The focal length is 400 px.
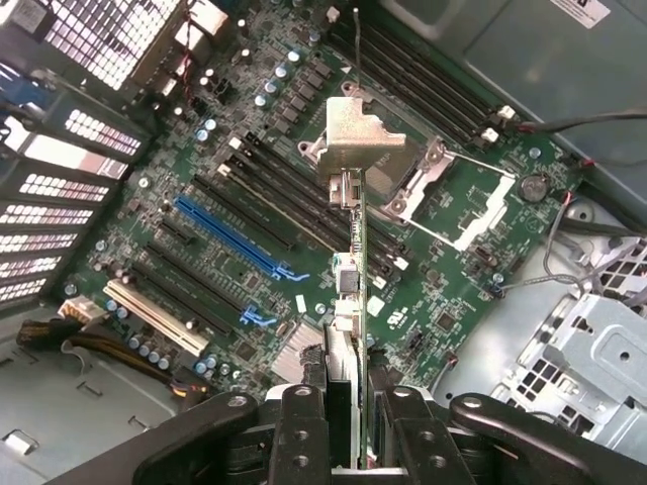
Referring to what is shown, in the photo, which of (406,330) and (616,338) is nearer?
(616,338)

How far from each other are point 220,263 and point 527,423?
0.25 m

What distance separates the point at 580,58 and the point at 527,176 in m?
0.10

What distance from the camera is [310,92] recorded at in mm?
294

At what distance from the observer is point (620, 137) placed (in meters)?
0.26

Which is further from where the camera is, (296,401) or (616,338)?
(616,338)

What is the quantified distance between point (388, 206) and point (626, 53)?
0.16 m

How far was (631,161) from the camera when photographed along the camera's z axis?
0.895 ft

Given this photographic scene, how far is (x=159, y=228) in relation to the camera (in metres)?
0.30

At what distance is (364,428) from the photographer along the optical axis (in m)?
0.13

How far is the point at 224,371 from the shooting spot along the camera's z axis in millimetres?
307

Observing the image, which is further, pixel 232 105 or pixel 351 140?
pixel 232 105

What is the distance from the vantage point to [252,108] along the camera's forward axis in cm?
30.0

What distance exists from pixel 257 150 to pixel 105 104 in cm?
10.2

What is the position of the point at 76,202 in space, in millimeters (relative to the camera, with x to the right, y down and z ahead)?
(-162, -30, 260)

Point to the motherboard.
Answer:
(253, 193)

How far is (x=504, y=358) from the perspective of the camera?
33.1 centimetres

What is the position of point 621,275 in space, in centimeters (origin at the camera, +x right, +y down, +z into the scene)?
(22.9, 2.1, 30.2)
